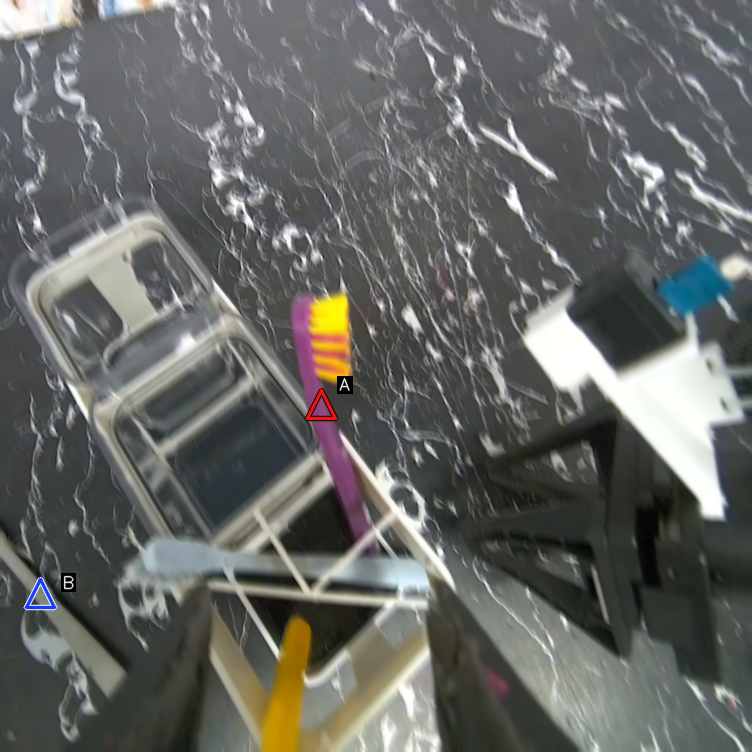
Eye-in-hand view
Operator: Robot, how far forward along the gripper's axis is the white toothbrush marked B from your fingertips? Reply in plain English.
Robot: The forward offset of the white toothbrush marked B from the gripper's fingertips along the approach axis is 3.8 inches.
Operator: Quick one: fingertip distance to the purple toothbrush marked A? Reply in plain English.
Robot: From the end effector fingertips to the purple toothbrush marked A it is 2.1 inches.
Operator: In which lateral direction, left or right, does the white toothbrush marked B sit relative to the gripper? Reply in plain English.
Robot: The side of the gripper that the white toothbrush marked B is on is the left.
